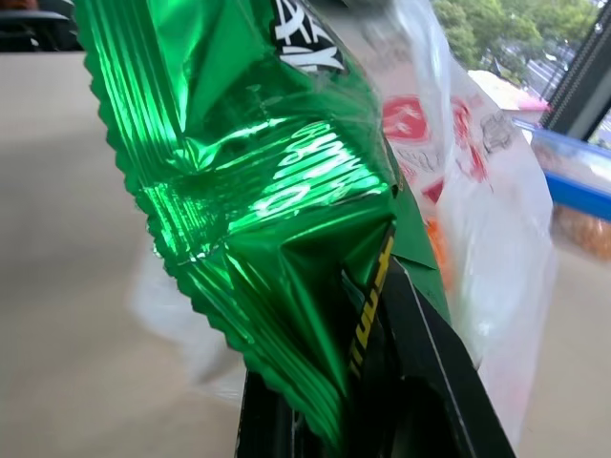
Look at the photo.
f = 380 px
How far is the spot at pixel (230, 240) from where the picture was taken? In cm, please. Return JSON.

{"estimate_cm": 6.1}

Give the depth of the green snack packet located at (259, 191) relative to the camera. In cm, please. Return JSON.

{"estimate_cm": 6.5}

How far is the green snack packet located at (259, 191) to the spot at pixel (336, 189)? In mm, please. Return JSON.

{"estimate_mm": 13}

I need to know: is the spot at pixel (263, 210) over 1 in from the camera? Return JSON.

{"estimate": true}

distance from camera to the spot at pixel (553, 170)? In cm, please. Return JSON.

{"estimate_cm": 35.4}

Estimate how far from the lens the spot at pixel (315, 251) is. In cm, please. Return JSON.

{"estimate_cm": 6.2}

